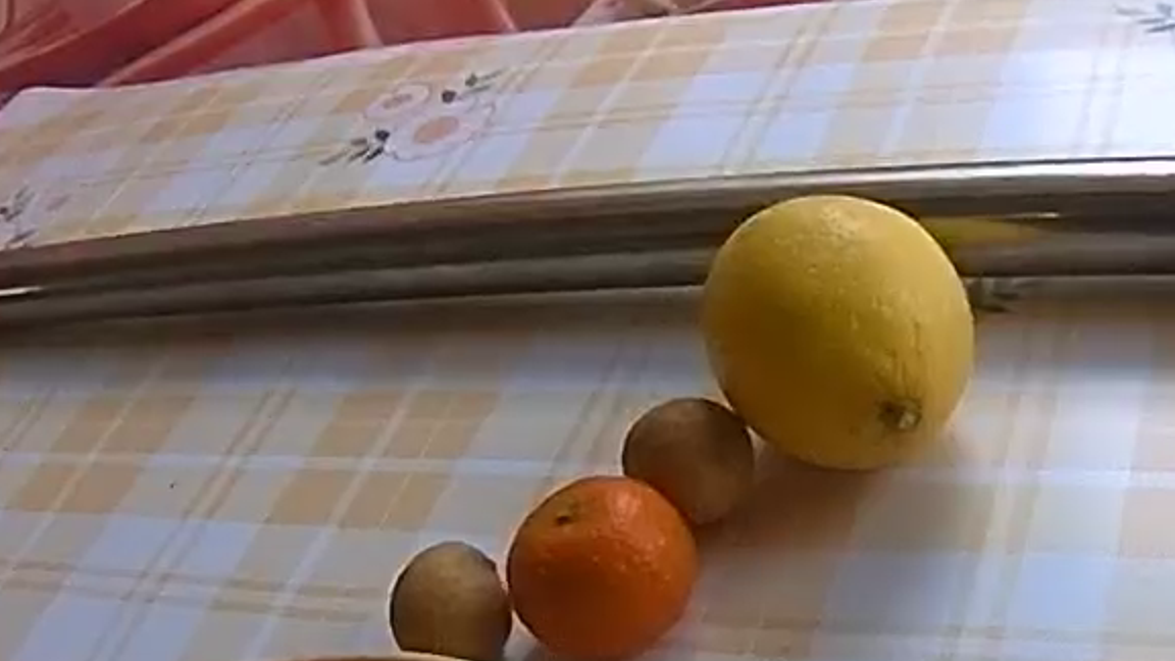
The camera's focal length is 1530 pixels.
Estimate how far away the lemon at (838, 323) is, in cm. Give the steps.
True size: about 5.6 cm
Edge pixels: (838, 196), (838, 468)
Size in the image = 468 - 196 = 272 px
Distance from the camera = focal length * true size / size in the image = 1530 * 5.6 / 272 = 31.5 cm
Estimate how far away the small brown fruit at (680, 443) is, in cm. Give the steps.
True size: about 2.8 cm
Edge pixels: (643, 414), (746, 494)
Size in the image = sqrt((746 - 643)^2 + (494 - 414)^2) = 130 px
Distance from the camera = focal length * true size / size in the image = 1530 * 2.8 / 130 = 33.0 cm
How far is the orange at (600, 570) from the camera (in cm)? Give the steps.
True size: about 3.8 cm
Edge pixels: (534, 637), (669, 502)
Size in the image = sqrt((669 - 534)^2 + (637 - 502)^2) = 191 px
Distance from the camera = focal length * true size / size in the image = 1530 * 3.8 / 191 = 30.4 cm
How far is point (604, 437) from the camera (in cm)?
36.5
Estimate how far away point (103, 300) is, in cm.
46.4
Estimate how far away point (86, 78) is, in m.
0.810
